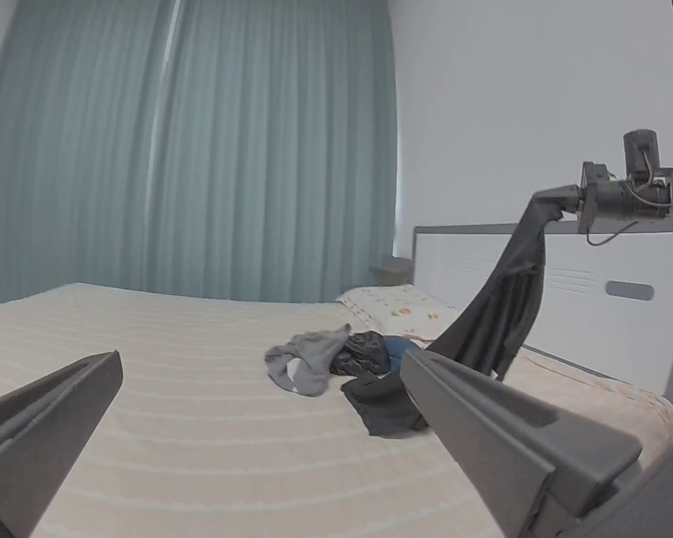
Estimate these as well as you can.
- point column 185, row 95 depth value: 64 in
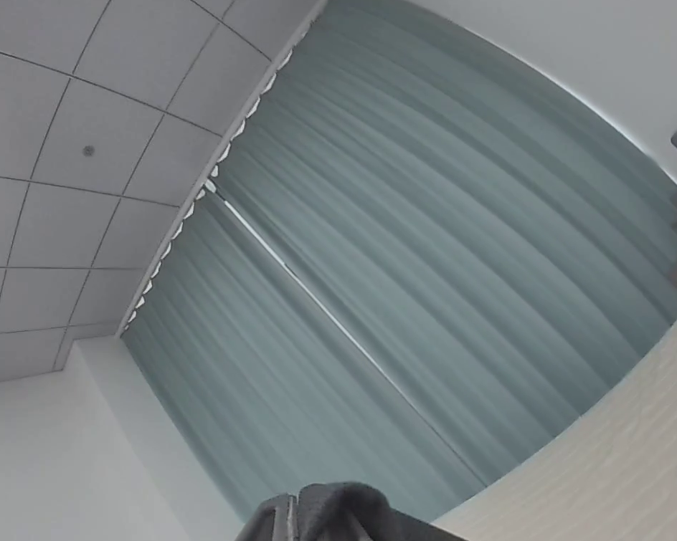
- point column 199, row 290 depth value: 100 in
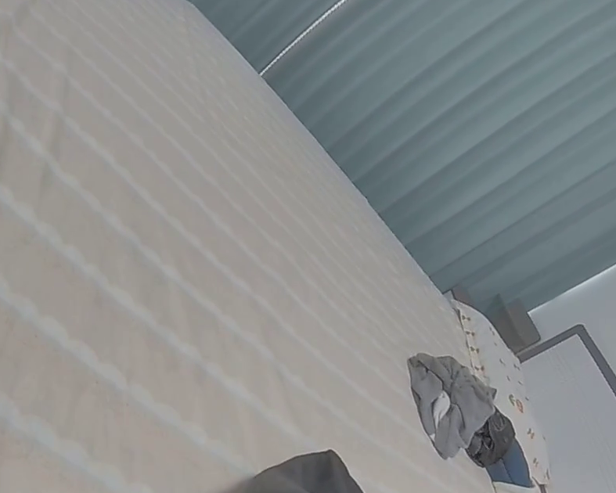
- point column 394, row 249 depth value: 54 in
